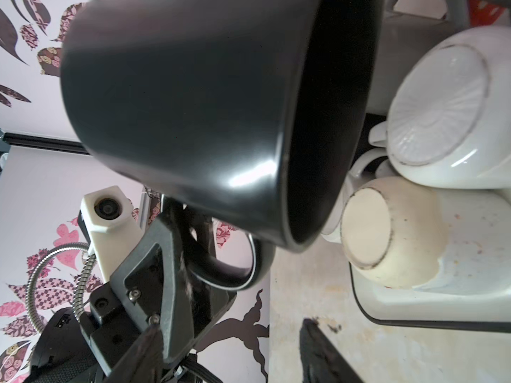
Which would a vertical shutter slit moving right-to-left across the frame expose last, the black mug seen at [214, 90] or the plain white mug seen at [483, 117]?
the black mug

If this photo were mirrored left-to-right, would the plain white mug seen at [483, 117] then appear to the left of the black mug seen at [214, 90]?
yes

Would `dist(the plain white mug seen at [483, 117]) > dist(the black mug seen at [214, 90])` evaluate to true, with dist measured from the camera?
yes

